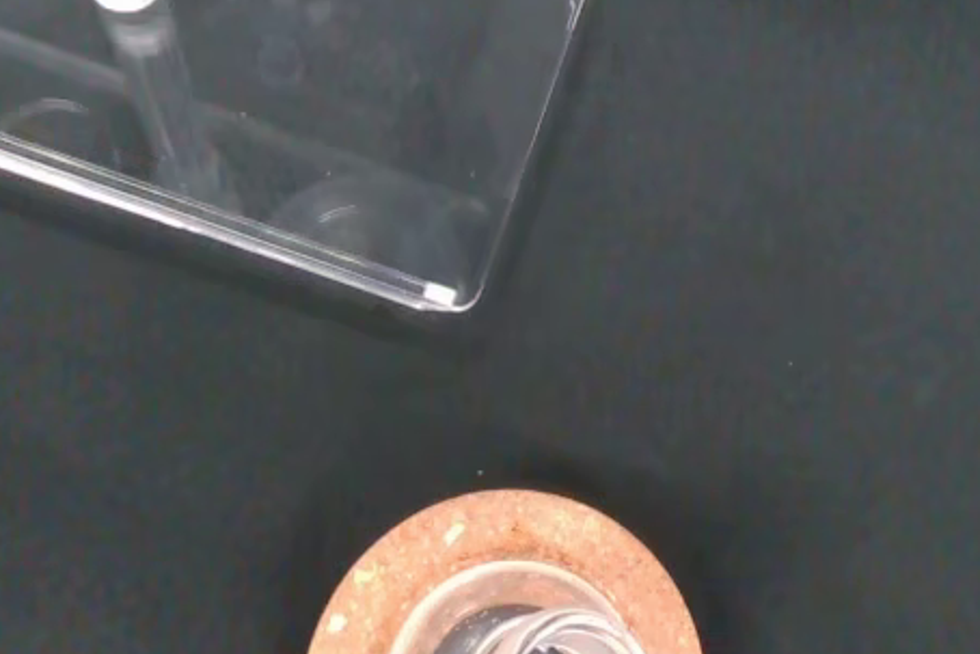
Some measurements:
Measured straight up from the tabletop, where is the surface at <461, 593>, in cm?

Its height is 2.8 cm.

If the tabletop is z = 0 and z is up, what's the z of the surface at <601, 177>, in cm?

It's 0.0 cm up.

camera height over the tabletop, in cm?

It's 29.2 cm up.

